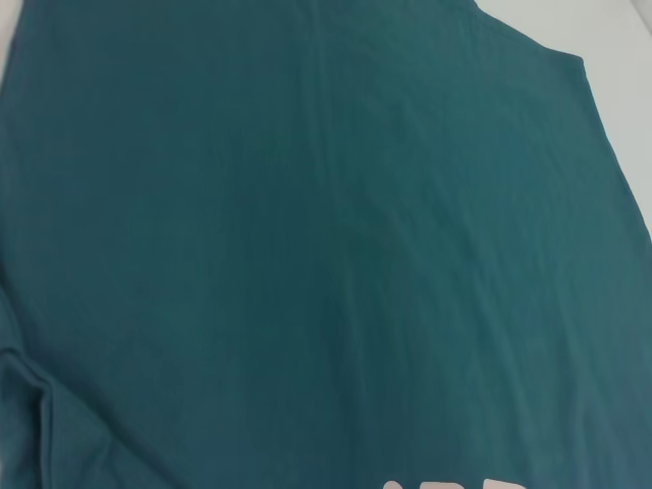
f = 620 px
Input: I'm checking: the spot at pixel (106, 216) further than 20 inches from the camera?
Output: No.
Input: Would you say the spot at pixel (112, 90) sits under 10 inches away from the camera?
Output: No.
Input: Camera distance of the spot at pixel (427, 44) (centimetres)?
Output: 52 centimetres.
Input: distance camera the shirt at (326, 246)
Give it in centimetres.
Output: 34 centimetres.
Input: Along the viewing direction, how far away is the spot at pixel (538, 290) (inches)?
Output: 17 inches.
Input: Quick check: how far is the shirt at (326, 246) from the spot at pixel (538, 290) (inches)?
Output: 7 inches.
